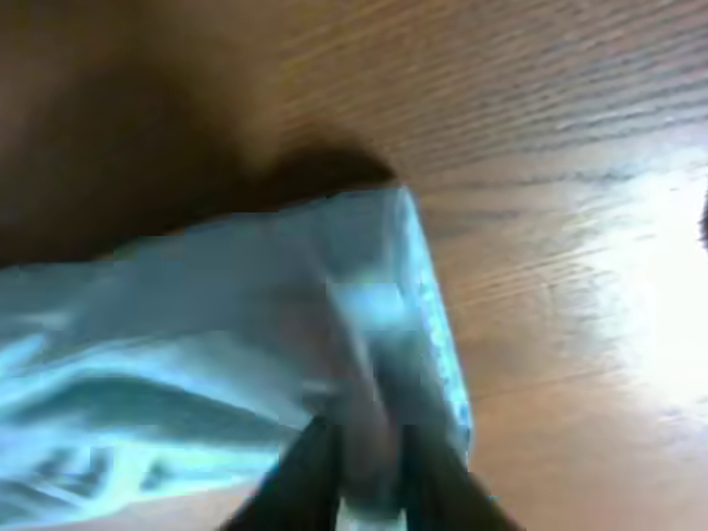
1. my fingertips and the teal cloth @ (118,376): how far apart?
The straight-line distance between the gripper tips and the teal cloth is 0.128 m.
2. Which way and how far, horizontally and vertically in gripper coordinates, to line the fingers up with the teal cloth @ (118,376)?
Aligning the claw with the teal cloth @ (118,376) in the gripper frame takes 0.095 m to the left and 0.043 m down.
